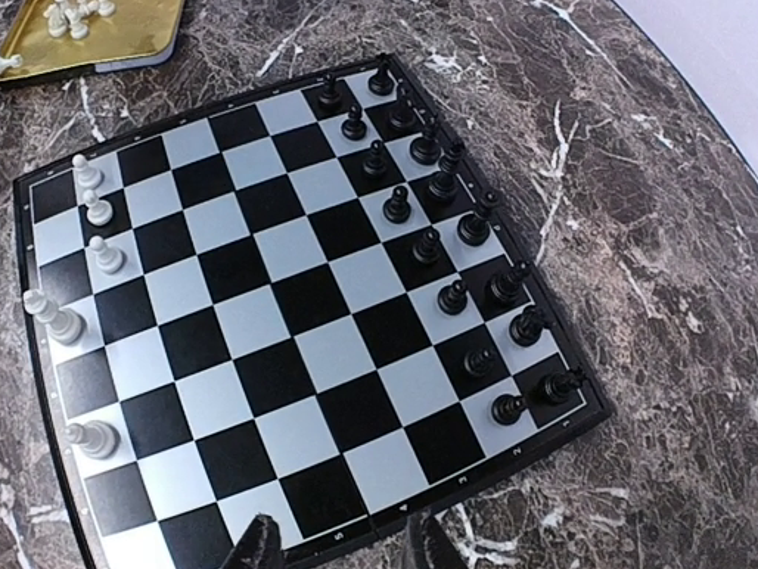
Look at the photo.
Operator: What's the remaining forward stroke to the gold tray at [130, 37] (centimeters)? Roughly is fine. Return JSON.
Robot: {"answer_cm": 35}
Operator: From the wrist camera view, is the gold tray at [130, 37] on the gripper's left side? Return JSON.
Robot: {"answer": true}
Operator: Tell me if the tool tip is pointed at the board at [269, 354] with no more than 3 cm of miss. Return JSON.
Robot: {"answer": false}
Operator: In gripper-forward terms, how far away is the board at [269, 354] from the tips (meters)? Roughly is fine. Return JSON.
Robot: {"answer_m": 0.15}
